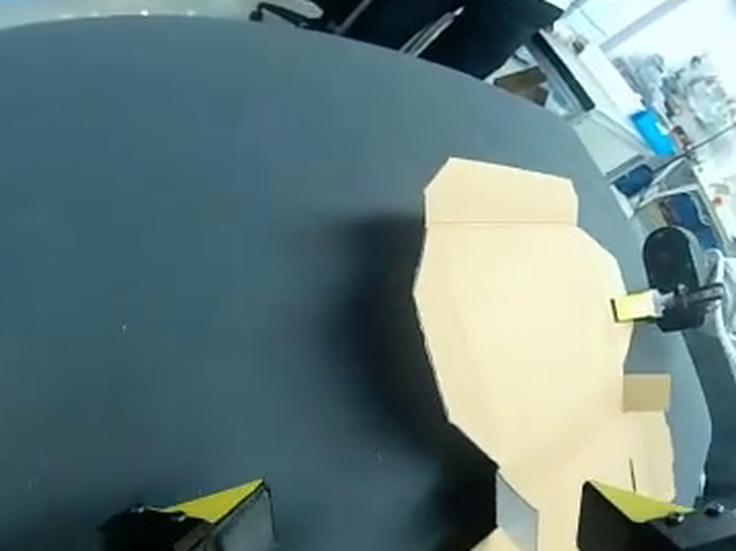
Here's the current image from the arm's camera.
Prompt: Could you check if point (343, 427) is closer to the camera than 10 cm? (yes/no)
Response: No.

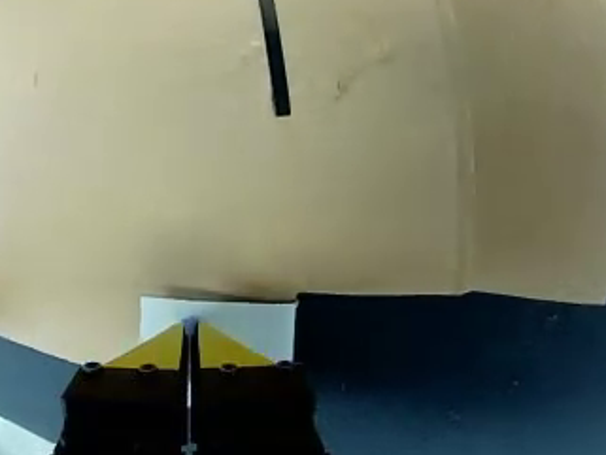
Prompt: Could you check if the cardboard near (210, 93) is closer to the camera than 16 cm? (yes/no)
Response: Yes.

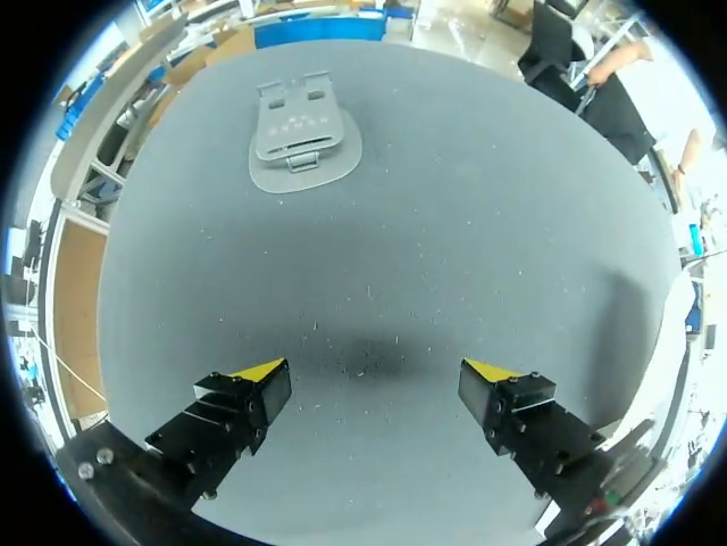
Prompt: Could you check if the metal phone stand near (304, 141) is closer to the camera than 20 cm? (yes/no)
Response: Yes.

